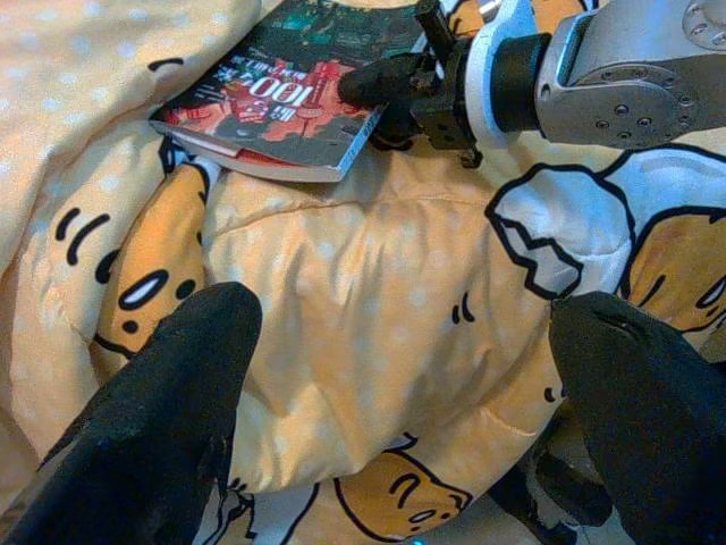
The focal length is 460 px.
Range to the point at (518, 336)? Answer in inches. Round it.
~12 in
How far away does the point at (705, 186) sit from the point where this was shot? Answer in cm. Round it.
~31 cm
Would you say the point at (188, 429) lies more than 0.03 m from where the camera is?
Yes
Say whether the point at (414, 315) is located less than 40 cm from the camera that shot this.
Yes
